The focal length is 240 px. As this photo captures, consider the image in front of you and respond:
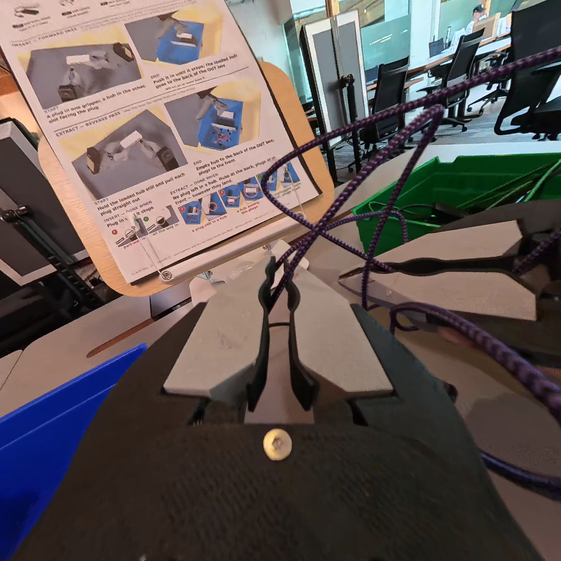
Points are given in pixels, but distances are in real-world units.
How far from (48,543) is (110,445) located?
0.049 feet

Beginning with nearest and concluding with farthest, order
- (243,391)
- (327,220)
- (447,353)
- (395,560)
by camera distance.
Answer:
1. (395,560)
2. (243,391)
3. (327,220)
4. (447,353)

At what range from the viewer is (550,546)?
13.9 centimetres

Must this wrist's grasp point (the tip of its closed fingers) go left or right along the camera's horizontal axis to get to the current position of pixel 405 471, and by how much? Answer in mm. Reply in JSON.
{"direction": "right", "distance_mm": 25}

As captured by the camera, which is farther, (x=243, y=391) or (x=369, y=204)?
(x=369, y=204)

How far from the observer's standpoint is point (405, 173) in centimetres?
11.7

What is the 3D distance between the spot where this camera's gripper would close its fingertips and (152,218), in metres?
0.23

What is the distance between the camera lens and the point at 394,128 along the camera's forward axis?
2735mm

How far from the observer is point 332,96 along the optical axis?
2.445 feet

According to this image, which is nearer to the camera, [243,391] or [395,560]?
[395,560]

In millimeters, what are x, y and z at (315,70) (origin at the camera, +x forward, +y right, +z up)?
(681, 101, 608)

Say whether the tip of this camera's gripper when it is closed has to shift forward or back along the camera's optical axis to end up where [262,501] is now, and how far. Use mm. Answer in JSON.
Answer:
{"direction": "back", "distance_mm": 110}

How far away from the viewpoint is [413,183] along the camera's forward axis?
38.5cm

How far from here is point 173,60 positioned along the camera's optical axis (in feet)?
1.01

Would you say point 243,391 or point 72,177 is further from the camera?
point 72,177

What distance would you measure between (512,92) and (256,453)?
244.4 cm

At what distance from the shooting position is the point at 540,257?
120 millimetres

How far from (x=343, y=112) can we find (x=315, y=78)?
0.15 metres

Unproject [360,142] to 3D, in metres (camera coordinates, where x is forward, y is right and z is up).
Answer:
(3.463, 1.184, 2.027)

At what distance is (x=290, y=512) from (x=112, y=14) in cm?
51.7

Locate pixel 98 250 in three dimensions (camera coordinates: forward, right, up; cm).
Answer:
(29.6, -22.9, 3.8)

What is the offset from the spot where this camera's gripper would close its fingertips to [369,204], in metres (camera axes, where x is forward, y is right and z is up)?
(0.186, 0.129, 0.094)

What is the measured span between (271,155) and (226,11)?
204mm

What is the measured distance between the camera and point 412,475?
0.149ft

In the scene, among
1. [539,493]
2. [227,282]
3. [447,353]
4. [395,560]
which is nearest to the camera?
[395,560]

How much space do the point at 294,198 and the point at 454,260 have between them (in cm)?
23.8

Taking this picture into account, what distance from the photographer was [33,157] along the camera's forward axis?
51.5 cm
